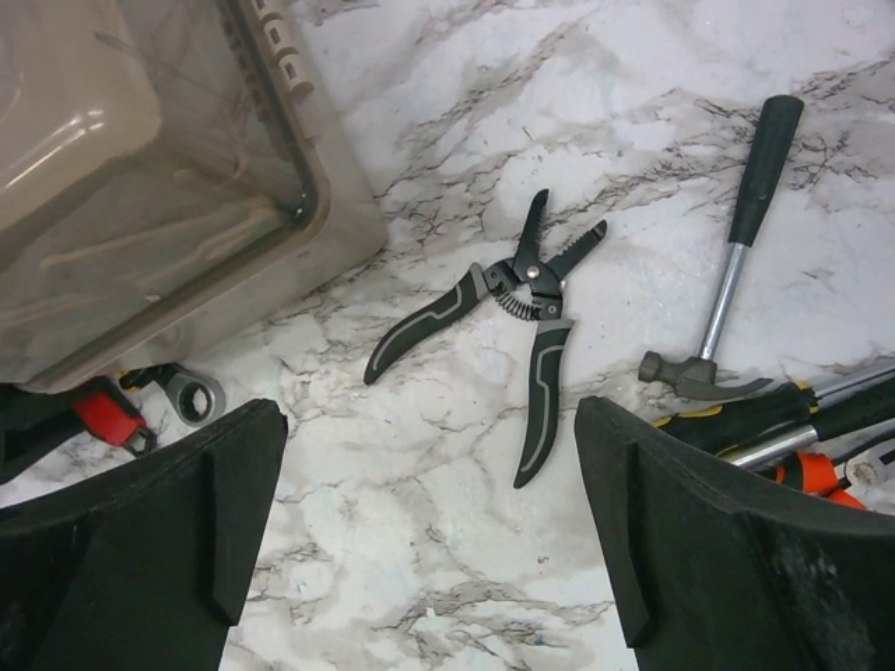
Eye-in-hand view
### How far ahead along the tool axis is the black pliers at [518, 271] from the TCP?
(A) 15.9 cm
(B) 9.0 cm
(A) 15.9 cm

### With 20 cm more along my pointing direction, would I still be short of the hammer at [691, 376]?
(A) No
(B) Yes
(A) No

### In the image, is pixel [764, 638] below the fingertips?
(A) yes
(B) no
(A) yes

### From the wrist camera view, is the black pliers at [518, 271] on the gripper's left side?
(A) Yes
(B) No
(B) No

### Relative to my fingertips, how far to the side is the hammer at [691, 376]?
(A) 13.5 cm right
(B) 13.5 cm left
(A) 13.5 cm right

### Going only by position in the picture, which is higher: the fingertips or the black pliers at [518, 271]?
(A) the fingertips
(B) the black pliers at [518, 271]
(B) the black pliers at [518, 271]

